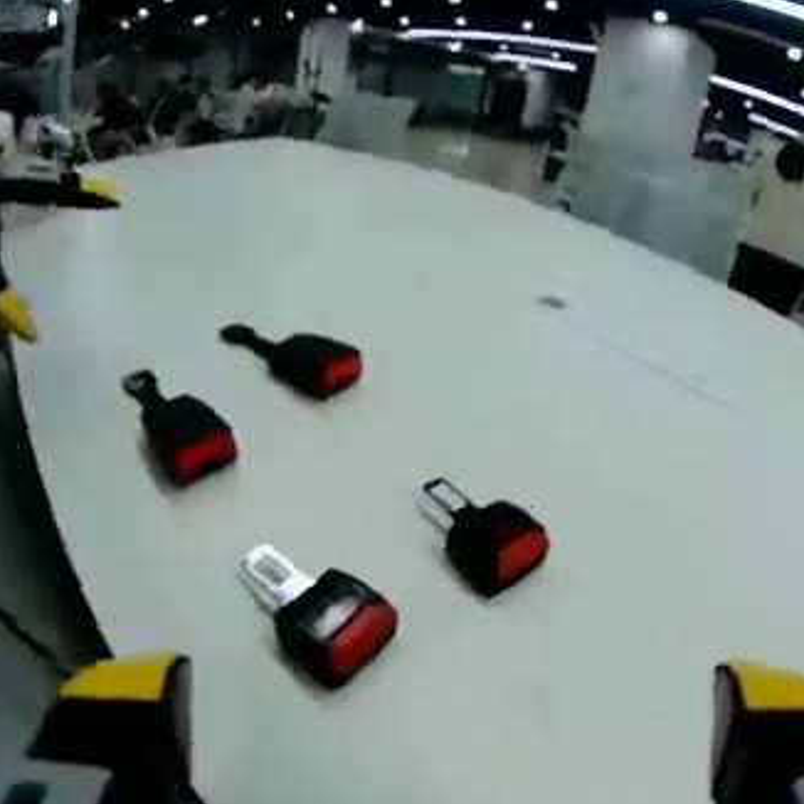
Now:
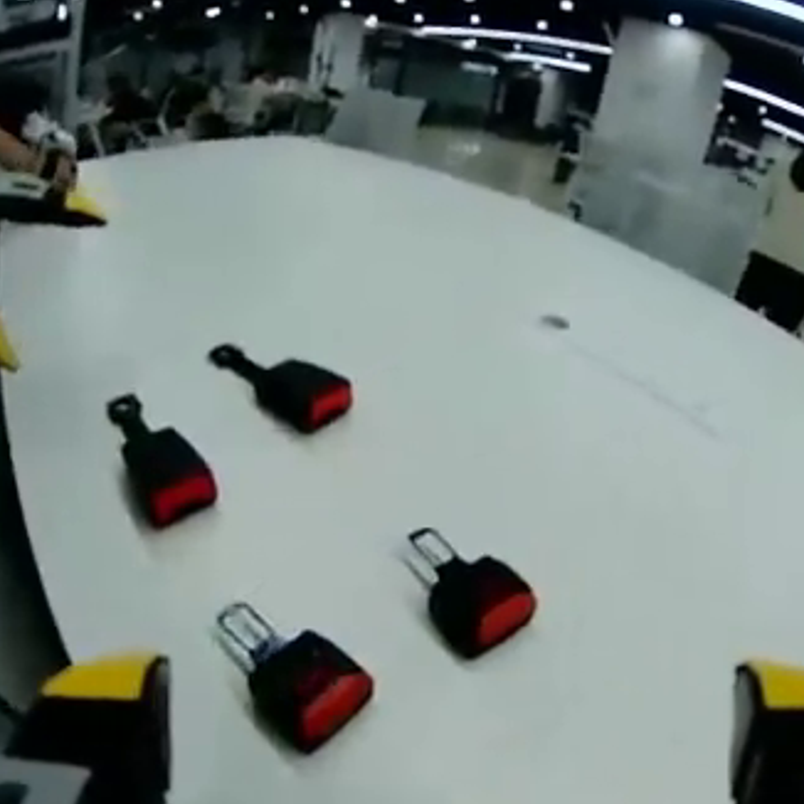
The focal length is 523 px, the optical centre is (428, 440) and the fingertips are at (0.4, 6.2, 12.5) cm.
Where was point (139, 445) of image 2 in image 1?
[157, 413]
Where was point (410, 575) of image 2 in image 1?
[426, 522]
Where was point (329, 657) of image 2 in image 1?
[353, 591]
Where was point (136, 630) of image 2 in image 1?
[160, 585]
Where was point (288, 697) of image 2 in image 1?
[314, 634]
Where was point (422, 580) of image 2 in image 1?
[438, 526]
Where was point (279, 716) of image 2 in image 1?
[306, 653]
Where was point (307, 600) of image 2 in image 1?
[328, 546]
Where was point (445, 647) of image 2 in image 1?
[464, 585]
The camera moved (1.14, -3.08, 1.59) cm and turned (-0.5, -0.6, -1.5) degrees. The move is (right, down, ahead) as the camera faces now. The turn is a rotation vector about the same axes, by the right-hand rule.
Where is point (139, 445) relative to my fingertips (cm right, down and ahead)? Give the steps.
Same point in image 1: (157, 413)
Lens distortion: too large to triangulate
Depth by eye ≈ 30.2 cm
Right of the camera ≈ -18.7 cm
Down from the camera ≈ 0.3 cm
Offset = (right, down, depth) - fingertips = (-18.7, 0.3, 30.2) - (0.4, 6.2, 12.5) = (-19.1, -5.9, 17.7) cm
Would closing now pinch that exact spot? no
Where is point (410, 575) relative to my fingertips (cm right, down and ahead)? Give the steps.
Same point in image 1: (426, 522)
Lens distortion: small
With the camera's turn undone = (426, 522) rotated by (0.5, 0.6, 1.5) degrees = (429, 517)
Shift in y = 517 - 575 = -58 px
Pixels from centre = 517 - 440 = 77 px
Depth = (focal length * move down - pixels from centre * move ahead) / shift = (523 * (-3.08) - 77 * 1.59) / (-58) = (-1610.84 - 122.43) / (-58) = -1733.27 / (-58) = 29.9 cm
Right of the camera ≈ -1.0 cm
Down from the camera ≈ 7.9 cm
Offset = (right, down, depth) - fingertips = (-1.0, 7.9, 29.9) - (0.4, 6.2, 12.5) = (-1.4, 1.7, 17.4) cm
Would closing now pinch that exact spot? no
